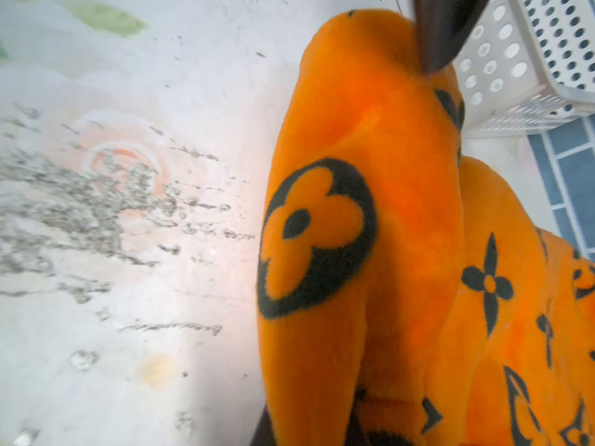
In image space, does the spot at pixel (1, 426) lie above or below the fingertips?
The spot at pixel (1, 426) appears below the fingertips in the picture.
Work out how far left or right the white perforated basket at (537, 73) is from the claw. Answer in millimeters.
I'd say 189 mm to the right.
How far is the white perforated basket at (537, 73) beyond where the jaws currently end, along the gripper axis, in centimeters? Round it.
About 17 cm.
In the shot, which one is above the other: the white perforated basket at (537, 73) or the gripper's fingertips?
The white perforated basket at (537, 73) appears above the gripper's fingertips in the shot.
